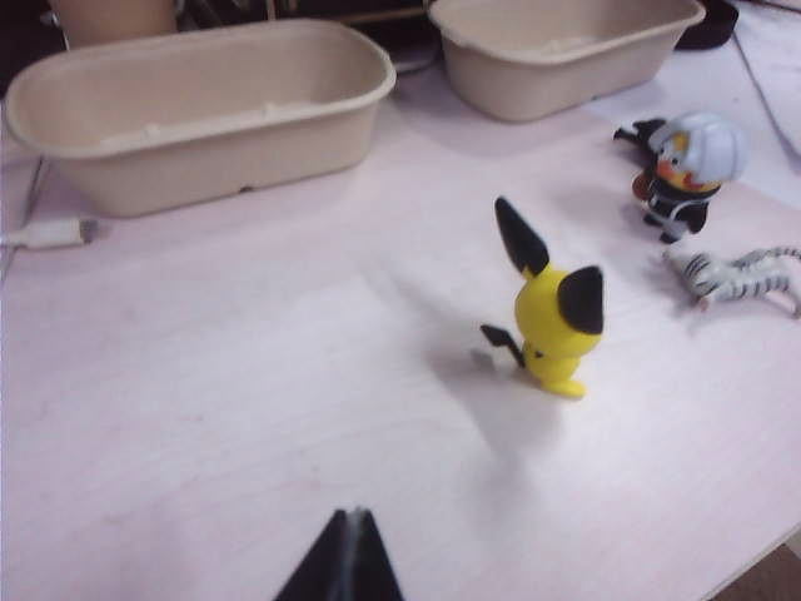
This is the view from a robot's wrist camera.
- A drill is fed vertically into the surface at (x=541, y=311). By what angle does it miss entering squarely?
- 70°.
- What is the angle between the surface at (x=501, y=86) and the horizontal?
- 73°.
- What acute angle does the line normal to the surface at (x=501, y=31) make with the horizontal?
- 17°.
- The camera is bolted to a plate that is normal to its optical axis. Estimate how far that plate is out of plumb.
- 46°.
